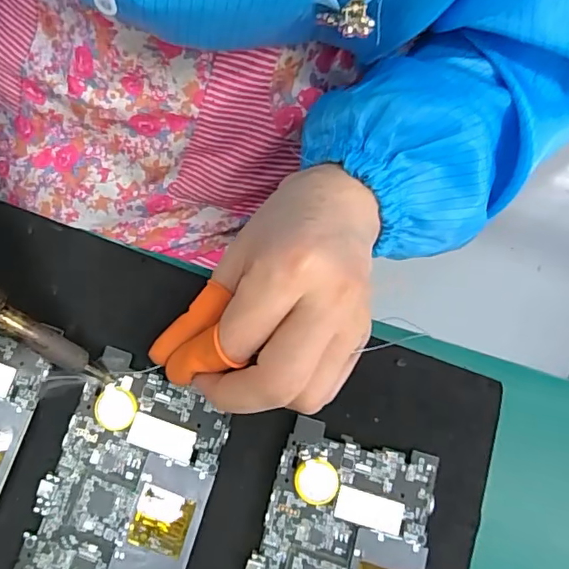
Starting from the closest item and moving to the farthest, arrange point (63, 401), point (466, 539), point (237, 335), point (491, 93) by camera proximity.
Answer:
1. point (237, 335)
2. point (63, 401)
3. point (466, 539)
4. point (491, 93)

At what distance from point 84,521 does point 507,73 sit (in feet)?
0.999

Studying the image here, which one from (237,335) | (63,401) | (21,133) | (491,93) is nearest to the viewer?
(237,335)

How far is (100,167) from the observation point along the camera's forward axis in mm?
373

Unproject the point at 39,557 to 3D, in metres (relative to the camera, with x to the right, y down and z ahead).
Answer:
(-0.111, 0.123, 0.213)

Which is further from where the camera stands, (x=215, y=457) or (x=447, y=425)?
(x=447, y=425)

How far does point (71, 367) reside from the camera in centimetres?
21.8

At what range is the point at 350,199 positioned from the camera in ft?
0.796

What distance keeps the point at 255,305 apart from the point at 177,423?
7.9cm

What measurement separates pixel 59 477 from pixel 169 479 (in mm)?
52

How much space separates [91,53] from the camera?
1.027ft

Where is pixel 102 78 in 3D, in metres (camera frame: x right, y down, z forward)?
(-0.121, -0.134, 0.319)

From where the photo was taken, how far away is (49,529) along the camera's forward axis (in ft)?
0.709

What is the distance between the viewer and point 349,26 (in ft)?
0.780

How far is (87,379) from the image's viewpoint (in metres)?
0.234

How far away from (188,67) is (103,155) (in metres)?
0.104

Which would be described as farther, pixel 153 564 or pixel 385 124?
pixel 385 124

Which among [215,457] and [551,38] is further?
[551,38]

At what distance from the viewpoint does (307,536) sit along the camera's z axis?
23.4 centimetres

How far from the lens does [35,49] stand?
335 mm

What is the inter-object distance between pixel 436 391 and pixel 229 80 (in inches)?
8.63

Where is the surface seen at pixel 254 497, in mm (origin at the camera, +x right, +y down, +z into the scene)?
(-16, 100, 238)

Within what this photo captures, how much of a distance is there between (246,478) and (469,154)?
0.185m
